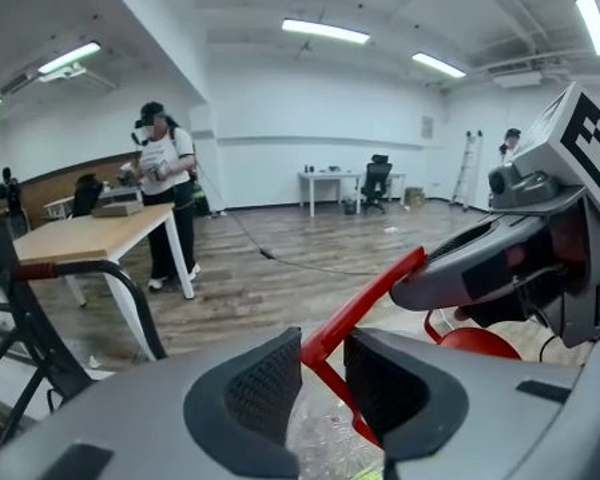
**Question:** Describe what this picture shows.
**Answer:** A gripper holds a red object in the foreground of a large white-walled room, with a person wearing a headset standing by a wooden-topped table and a desk, an office chair and a ladder farther back.

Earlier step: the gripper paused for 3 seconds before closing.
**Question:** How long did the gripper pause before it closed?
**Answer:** 3 seconds

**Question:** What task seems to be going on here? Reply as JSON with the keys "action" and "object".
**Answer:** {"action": "gripping", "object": "thin red item"}

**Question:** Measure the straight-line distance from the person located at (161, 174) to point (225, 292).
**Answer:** 1.05m

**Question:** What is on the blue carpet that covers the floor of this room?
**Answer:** The floor isn't blue carpet; it has a wood-plank look.

